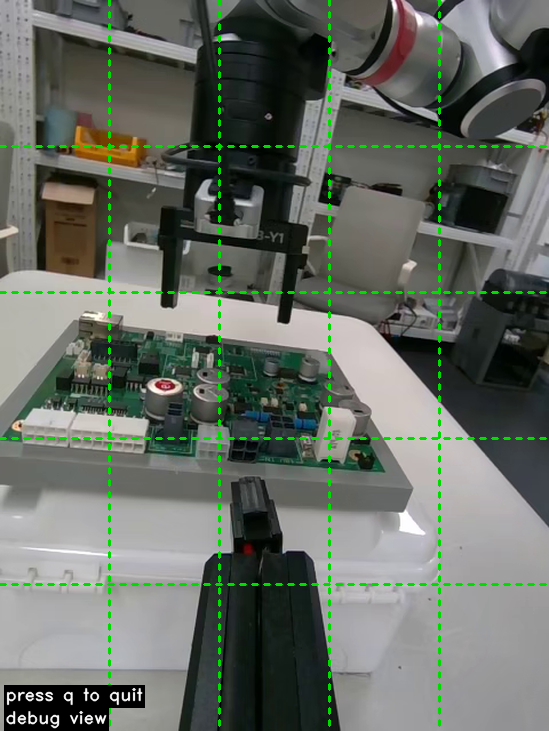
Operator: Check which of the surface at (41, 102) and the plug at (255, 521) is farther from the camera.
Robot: the surface at (41, 102)
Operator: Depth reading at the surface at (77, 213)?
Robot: roughly 2.26 metres
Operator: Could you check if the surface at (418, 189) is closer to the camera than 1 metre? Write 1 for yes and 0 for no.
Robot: 0
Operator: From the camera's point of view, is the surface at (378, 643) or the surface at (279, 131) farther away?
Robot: the surface at (279, 131)
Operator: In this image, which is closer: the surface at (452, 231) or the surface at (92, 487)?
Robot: the surface at (92, 487)
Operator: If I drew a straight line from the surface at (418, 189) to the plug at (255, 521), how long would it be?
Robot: roughly 3.19 metres
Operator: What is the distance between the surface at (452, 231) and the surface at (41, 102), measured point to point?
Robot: roughly 2.32 metres
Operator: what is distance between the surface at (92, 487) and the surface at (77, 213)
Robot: roughly 2.40 metres
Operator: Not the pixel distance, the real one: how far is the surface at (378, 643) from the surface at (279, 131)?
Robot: roughly 0.34 metres
